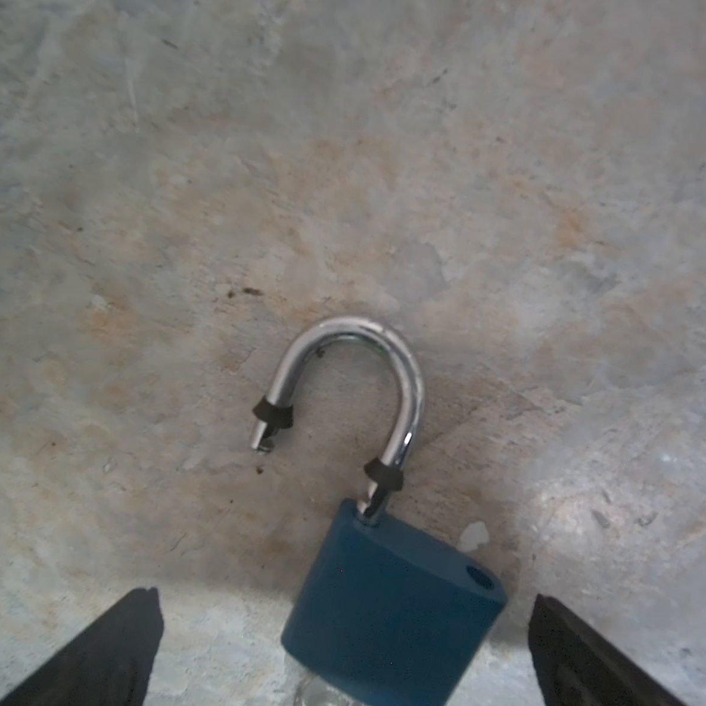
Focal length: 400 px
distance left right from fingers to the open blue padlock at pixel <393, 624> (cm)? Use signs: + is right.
1.2
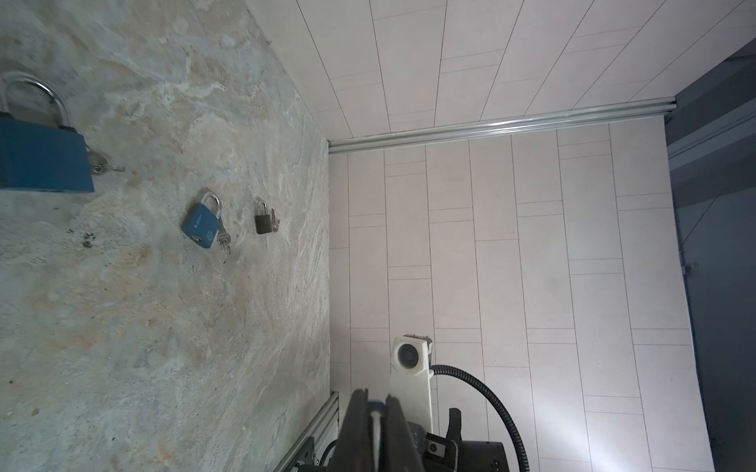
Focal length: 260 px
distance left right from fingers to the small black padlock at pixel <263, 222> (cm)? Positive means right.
-16.1
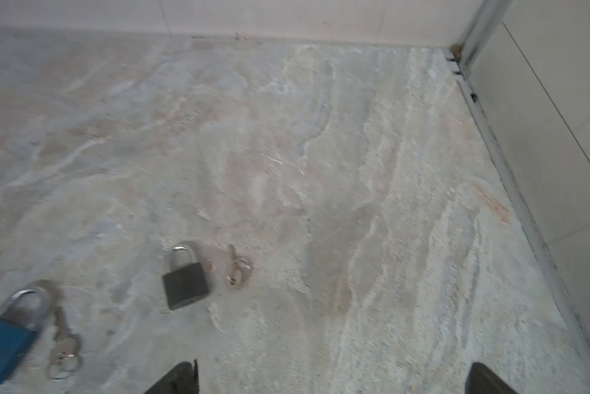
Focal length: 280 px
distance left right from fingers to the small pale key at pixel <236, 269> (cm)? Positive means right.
-7.8
